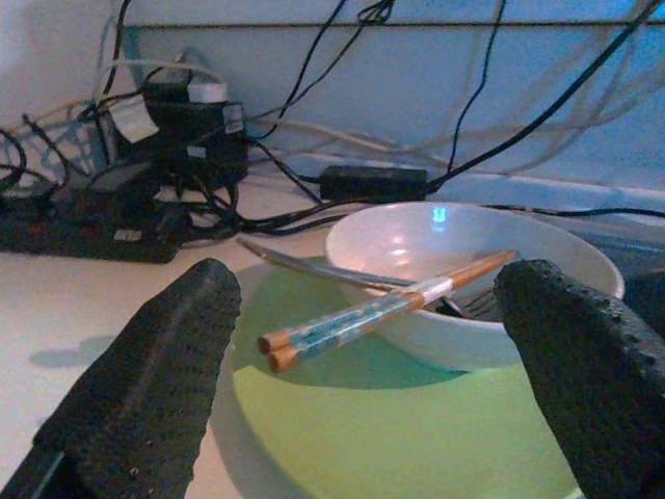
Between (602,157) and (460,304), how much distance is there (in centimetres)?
30.5

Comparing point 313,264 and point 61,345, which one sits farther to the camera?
point 61,345

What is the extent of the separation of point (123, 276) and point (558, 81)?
17.79 inches

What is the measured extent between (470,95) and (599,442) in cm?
45.3

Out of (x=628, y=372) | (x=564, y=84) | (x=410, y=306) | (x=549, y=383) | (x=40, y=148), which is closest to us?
(x=628, y=372)

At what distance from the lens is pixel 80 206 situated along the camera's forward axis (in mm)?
341

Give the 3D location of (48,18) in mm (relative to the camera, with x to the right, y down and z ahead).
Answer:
(-365, -294, 529)

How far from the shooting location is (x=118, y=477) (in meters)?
0.06

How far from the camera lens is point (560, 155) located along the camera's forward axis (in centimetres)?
46.1

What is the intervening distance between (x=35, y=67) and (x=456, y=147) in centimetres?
52.9

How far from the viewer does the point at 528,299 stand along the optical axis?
0.09 metres

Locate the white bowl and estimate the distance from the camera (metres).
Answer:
(457, 341), 0.197 metres

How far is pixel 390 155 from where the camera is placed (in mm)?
526

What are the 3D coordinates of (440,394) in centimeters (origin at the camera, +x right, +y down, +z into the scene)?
(5.7, 8.0, 23.2)

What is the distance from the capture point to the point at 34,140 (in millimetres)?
521

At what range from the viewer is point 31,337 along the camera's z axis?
0.921 feet

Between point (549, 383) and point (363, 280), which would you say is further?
point (363, 280)

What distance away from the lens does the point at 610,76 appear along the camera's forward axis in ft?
1.32
